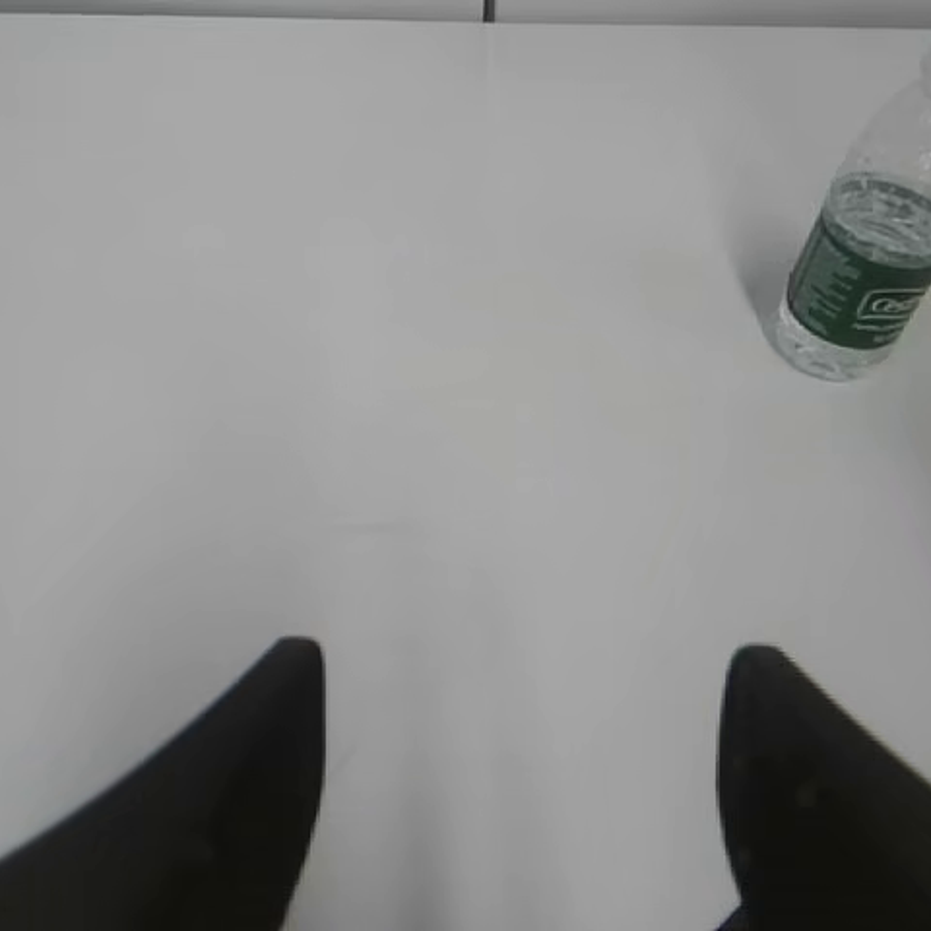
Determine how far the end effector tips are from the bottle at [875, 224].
I'd put it at 356 millimetres.
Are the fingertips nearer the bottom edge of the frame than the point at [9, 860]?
No.
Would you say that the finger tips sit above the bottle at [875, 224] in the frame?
No.
